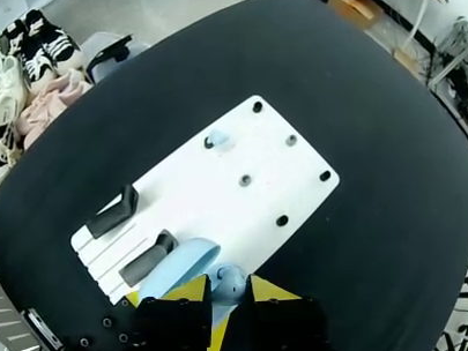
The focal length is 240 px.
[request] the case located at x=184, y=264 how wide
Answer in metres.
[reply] 0.015 m
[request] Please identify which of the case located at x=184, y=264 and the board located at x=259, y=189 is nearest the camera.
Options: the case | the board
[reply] the case
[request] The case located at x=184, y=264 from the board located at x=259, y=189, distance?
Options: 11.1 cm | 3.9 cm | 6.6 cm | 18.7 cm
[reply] 18.7 cm
